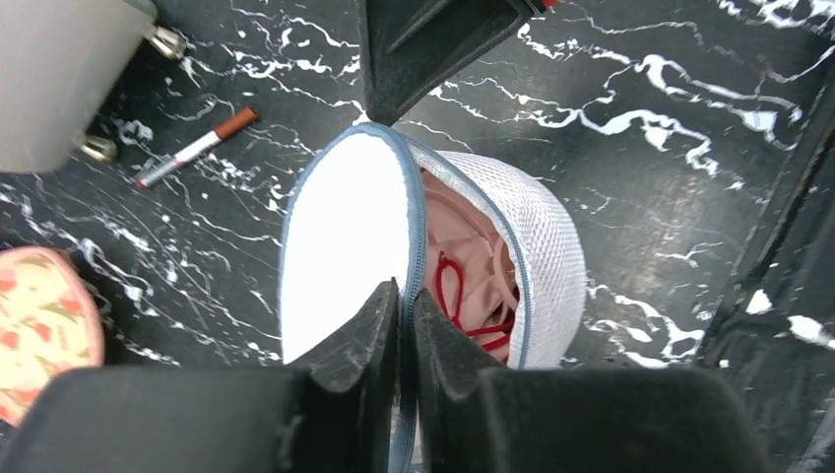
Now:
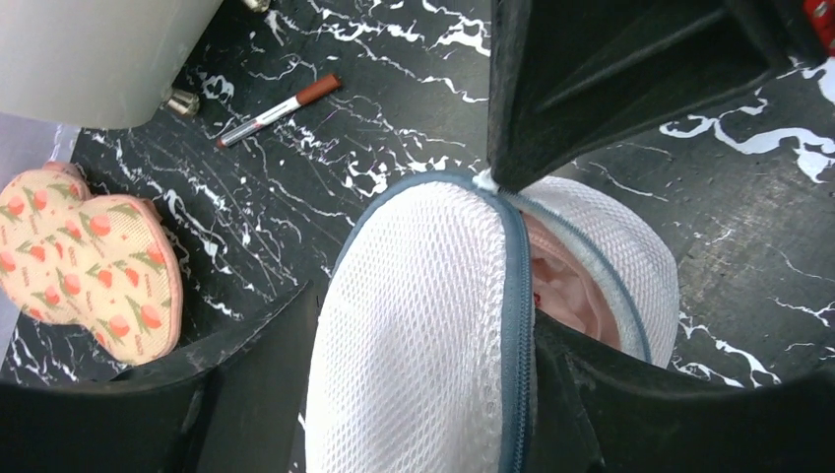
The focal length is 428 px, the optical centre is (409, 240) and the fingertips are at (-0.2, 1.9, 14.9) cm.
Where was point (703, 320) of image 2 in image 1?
[602, 280]
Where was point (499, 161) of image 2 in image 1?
[368, 97]
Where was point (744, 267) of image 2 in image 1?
[625, 228]
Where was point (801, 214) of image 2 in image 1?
[656, 177]
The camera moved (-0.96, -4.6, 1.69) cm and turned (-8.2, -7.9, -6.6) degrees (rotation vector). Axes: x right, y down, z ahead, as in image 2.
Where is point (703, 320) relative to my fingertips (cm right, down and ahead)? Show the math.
Match in image 1: (602, 280)
Lens distortion: small
With the camera's turn undone = (602, 280) rotated by (8.2, 7.9, 6.6) degrees = (674, 246)
Shift in y = 246 − 320 = -74 px
Pixels from centre = 246 − 240 = 6 px
Depth = (focal length × move down − pixels from centre × move ahead) ÷ shift = (428 × (-4.6) − 6 × 1.69) ÷ (-74) = (-1968.8 − 10.14) ÷ (-74) = -1978.94 ÷ (-74) = 26.7 cm
Right of the camera ≈ 18.6 cm
Down from the camera ≈ 5.1 cm
Offset = (right, down, depth) − fingertips = (18.6, 5.1, 26.7) − (-0.2, 1.9, 14.9) = (18.8, 3.2, 11.8) cm
Would the fingertips close on that exact spot? no
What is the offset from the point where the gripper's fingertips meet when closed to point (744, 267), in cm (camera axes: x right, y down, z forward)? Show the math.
Match in image 1: (625, 228)
Lens distortion: small
With the camera's turn undone = (625, 228) rotated by (8.2, 7.9, 6.6) degrees = (712, 194)
Shift in y = 194 − 267 = -73 px
Pixels from centre = 194 − 240 = -46 px
Depth = (focal length × move down − pixels from centre × move ahead) ÷ shift = (428 × (-4.6) − (-46) × 1.69) ÷ (-73) = (-1968.8 − (-77.74)) ÷ (-73) = -1891.06 ÷ (-73) = 25.9 cm
Right of the camera ≈ 20.6 cm
Down from the camera ≈ 1.7 cm
Offset = (right, down, depth) − fingertips = (20.6, 1.7, 25.9) − (-0.2, 1.9, 14.9) = (20.8, -0.2, 11.0) cm
Would the fingertips close on that exact spot? no
